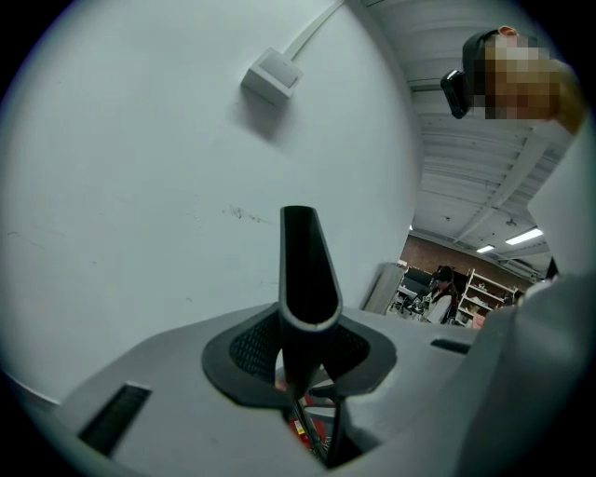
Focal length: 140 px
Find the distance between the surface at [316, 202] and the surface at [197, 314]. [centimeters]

38.6

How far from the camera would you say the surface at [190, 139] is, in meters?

0.158

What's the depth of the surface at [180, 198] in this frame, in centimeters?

17.7

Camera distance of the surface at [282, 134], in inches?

9.9

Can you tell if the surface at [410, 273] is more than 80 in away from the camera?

yes

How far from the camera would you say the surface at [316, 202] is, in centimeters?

36.7

